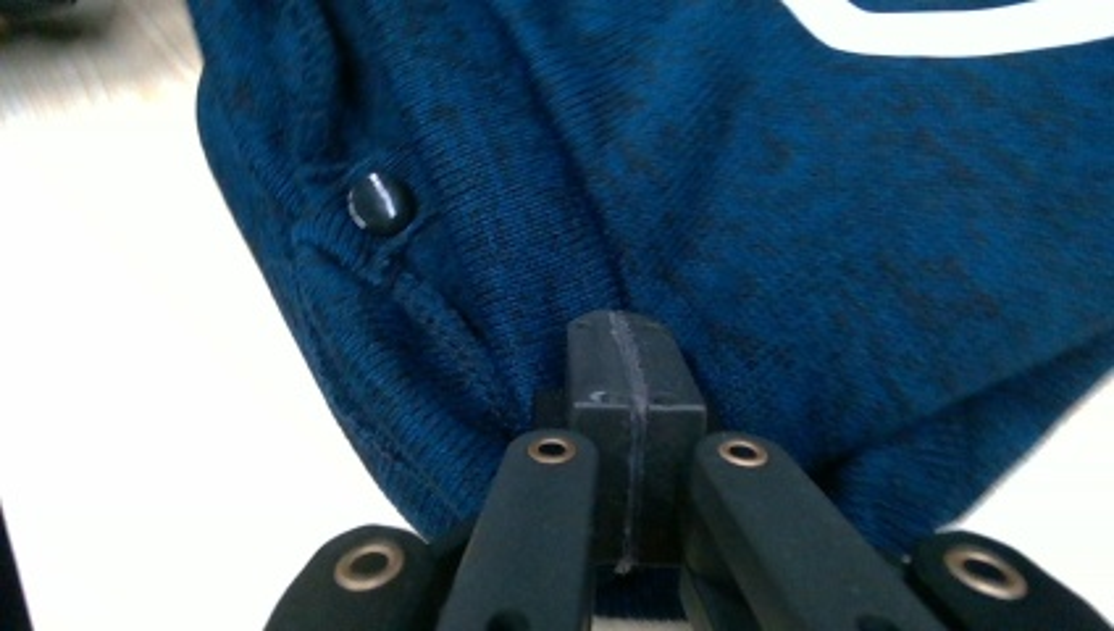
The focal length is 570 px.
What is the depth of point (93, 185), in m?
0.173
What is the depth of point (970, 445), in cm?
9.5
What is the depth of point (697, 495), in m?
0.067
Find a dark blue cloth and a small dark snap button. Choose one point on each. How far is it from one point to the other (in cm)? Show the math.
Dark blue cloth: pixel (836, 206), depth ≈ 12.1 cm
Small dark snap button: pixel (382, 201), depth ≈ 12.4 cm
Gap in the image plane ≈ 9.8 cm
Depth gap = 12.4 - 12.1 = 0.3 cm
Distance = √(gap in the image plane² + depth gap²) = √(9.8² + 0.3²) = 9.8 cm
